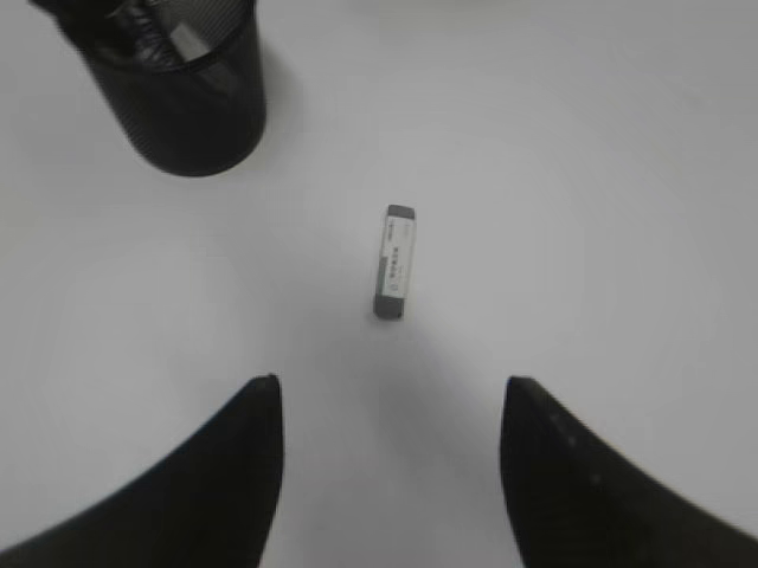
Operator: On the image's horizontal axis, does the eraser fall left or right of the pen holder @ 193,115?
Robot: right
Operator: Advancing 10 in: do the gripper fingertips stop short of the eraser?
Robot: No
Operator: Moving the eraser toward the pen holder @ 193,115: up or down, as seen in the picture?
Robot: up
Operator: Is a 5 in forward movement of the gripper going to undershoot the pen holder @ 193,115 with the fingertips?
Robot: Yes
